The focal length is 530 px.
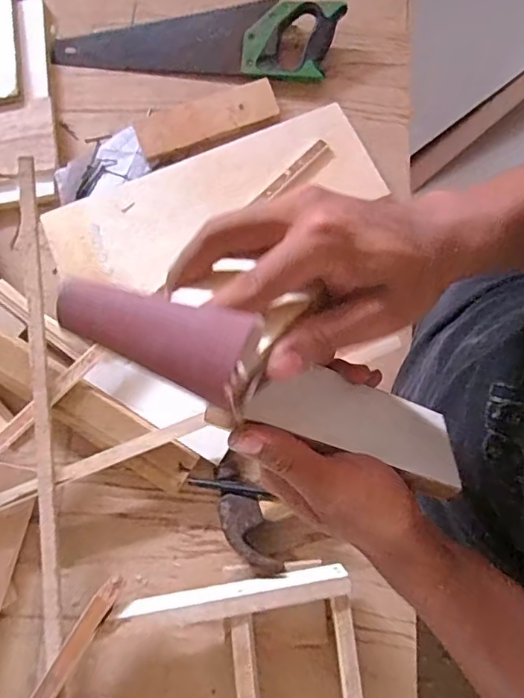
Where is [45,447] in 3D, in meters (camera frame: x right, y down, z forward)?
(-0.247, 0.110, 0.641)

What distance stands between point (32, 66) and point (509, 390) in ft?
2.674

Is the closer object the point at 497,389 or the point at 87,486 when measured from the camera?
the point at 497,389

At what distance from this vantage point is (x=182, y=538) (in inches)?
26.19

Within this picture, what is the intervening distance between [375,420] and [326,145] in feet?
1.621

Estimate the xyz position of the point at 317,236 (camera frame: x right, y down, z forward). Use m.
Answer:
(0.026, -0.054, 0.248)

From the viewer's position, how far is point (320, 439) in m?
0.308

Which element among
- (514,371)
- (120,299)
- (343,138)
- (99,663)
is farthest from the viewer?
(343,138)

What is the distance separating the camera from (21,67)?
79.8 centimetres

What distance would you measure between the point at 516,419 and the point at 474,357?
0.084 meters

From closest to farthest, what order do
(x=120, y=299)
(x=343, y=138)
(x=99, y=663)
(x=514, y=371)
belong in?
1. (x=120, y=299)
2. (x=514, y=371)
3. (x=99, y=663)
4. (x=343, y=138)

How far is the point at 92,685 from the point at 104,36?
0.877 metres

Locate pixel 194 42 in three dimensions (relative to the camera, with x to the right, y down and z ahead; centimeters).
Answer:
(-10.1, -46.5, 77.7)

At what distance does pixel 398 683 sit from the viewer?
62.9 centimetres

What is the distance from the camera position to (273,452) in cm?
28.7

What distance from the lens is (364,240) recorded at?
253 millimetres

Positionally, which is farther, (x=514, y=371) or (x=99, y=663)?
(x=99, y=663)

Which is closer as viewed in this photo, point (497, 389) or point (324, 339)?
point (324, 339)

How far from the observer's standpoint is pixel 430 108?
138.2cm

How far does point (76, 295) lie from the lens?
242 mm

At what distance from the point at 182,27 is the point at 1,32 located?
27.5 centimetres

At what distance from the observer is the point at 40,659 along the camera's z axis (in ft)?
2.142

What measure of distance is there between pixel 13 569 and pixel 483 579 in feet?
1.871
